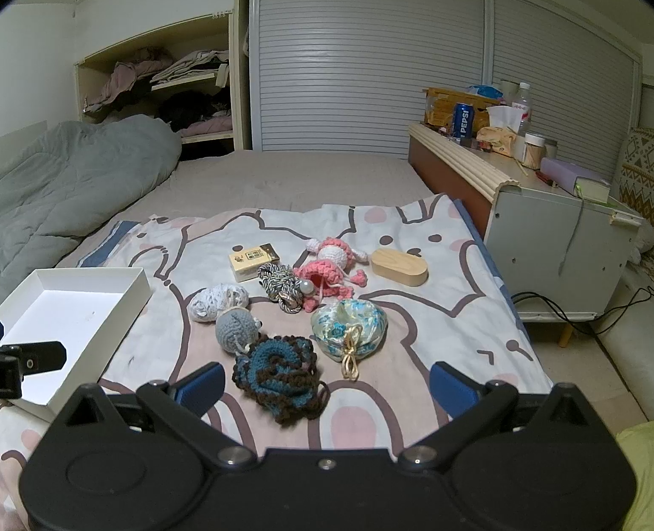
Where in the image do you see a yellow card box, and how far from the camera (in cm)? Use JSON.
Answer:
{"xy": [253, 261], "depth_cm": 47.4}

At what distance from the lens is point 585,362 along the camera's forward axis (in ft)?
1.84

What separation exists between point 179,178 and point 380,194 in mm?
681

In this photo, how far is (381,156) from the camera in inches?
43.04

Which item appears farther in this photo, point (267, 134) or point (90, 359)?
point (267, 134)

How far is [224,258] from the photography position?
522 mm

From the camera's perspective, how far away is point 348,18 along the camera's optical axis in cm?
90.5

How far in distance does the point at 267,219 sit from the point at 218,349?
0.35 m

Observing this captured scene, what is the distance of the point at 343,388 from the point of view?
0.995ft

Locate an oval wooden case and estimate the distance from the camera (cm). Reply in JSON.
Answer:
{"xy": [400, 266], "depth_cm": 45.6}

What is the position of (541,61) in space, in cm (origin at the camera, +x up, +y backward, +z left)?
(85.4, -86.3, -86.2)

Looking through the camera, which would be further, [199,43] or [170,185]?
[199,43]

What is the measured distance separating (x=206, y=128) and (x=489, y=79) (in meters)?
1.16

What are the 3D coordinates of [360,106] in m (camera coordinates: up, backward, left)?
(0.601, -1.086, -0.125)

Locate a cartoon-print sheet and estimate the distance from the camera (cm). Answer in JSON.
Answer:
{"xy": [408, 246], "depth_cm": 51.7}

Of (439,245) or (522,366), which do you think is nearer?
(522,366)

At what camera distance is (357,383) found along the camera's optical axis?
12.08 inches

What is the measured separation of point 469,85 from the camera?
988mm

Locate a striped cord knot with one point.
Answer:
[281,285]

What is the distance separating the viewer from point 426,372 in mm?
307

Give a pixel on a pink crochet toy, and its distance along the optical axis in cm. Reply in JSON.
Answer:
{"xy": [332, 268], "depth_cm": 41.7}

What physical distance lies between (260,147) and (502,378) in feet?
3.86

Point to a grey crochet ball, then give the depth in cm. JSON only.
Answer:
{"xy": [236, 329], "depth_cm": 33.1}
